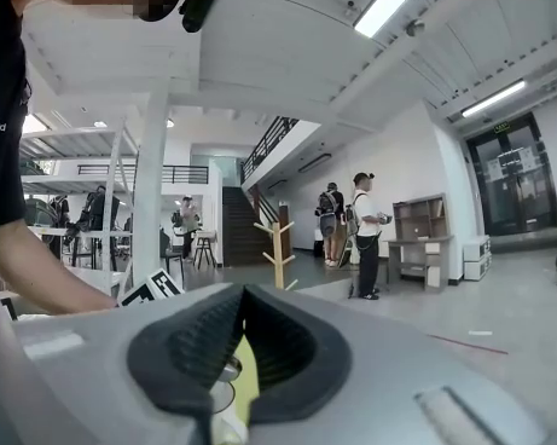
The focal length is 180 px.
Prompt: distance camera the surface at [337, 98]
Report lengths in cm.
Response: approx. 253.9 cm

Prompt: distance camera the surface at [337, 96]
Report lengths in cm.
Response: approx. 252.3 cm

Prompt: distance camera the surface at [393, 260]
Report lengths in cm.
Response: approx. 310.6 cm

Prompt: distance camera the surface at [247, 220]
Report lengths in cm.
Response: approx. 471.7 cm

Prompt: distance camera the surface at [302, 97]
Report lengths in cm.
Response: approx. 252.3 cm

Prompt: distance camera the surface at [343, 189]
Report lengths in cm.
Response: approx. 466.2 cm

